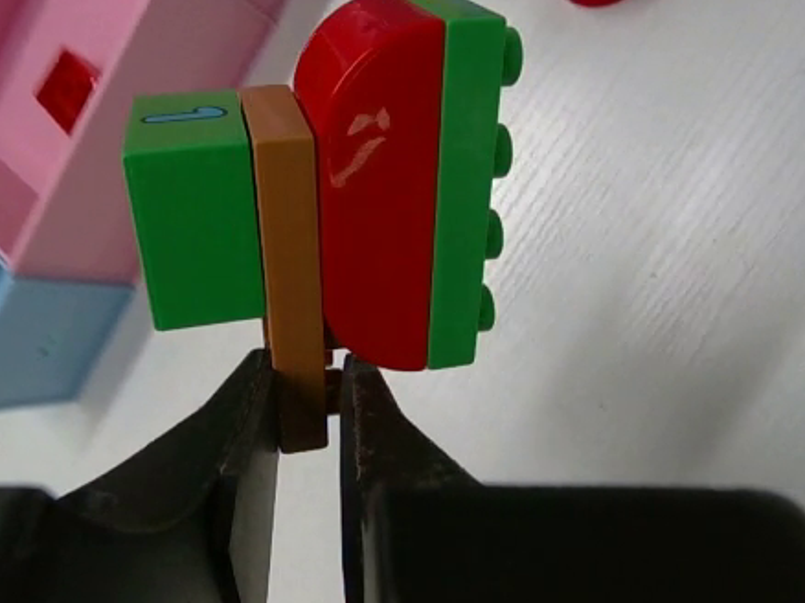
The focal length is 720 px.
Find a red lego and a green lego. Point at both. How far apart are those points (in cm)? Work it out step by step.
Red lego: pixel (372, 63), depth ≈ 10.6 cm
Green lego: pixel (188, 144), depth ≈ 10.8 cm
Offset across the image ≈ 3.0 cm
Depth offset = 10.8 − 10.6 = 0.2 cm
Straight-line distance = √(offset across the image² + depth offset²) = √(3.0² + 0.2²) = 3.0 cm
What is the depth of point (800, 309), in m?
0.238
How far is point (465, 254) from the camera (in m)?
0.124
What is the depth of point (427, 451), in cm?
9.3
